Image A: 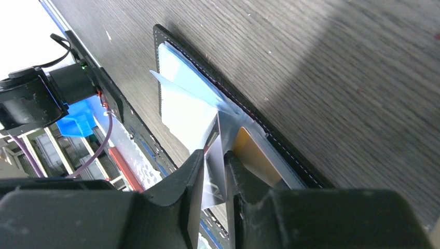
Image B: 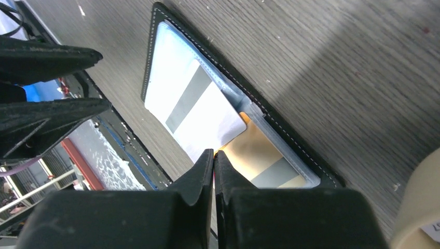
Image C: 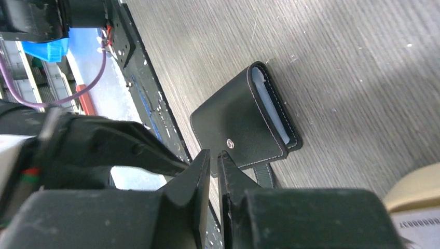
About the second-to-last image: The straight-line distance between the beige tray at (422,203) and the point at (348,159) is 5 cm.
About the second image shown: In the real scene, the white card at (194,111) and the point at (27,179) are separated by 399 cm, point to point.
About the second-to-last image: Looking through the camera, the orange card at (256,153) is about 14 cm away.
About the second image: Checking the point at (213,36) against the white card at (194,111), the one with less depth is the point at (213,36).
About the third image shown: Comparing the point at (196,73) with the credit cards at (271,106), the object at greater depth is the point at (196,73).
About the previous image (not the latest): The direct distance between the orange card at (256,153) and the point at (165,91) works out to 9 cm.
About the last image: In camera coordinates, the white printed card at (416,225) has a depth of 12 cm.
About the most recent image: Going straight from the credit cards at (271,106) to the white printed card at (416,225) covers 11 cm.
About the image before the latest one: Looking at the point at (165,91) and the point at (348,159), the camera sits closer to the point at (348,159).
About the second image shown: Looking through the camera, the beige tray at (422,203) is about 6 cm away.
